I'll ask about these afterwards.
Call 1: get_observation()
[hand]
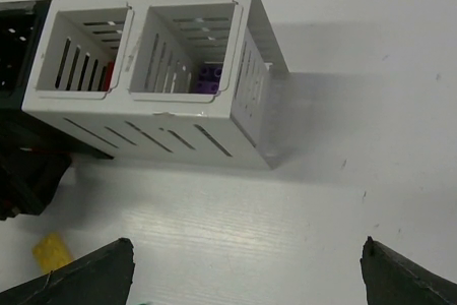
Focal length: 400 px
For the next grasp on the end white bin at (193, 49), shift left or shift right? Left
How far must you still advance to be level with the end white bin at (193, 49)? About 25.9 cm
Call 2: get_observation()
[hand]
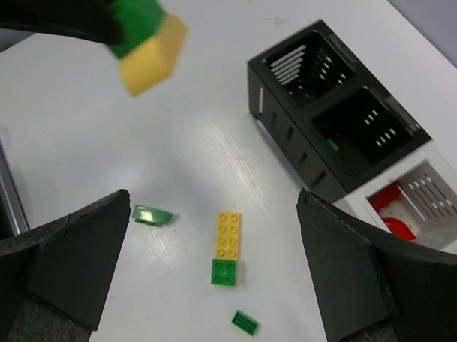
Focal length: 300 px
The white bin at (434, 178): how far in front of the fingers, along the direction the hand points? About 9.6 cm
